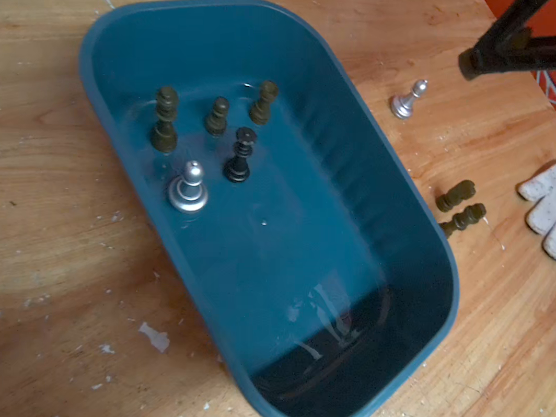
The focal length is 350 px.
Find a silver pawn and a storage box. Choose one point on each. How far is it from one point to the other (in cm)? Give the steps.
Silver pawn: at (409, 99), depth ≈ 36.1 cm
Storage box: at (290, 277), depth ≈ 25.3 cm
Gap in the image plane ≈ 19.8 cm
Depth gap = 36.1 - 25.3 = 10.8 cm
Total distance = sqrt(gap in the image plane^2 + depth gap^2) = sqrt(19.8^2 + 10.8^2) = 22.6 cm
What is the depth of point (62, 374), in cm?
18.2
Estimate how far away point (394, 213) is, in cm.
26.1
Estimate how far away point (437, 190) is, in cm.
35.9
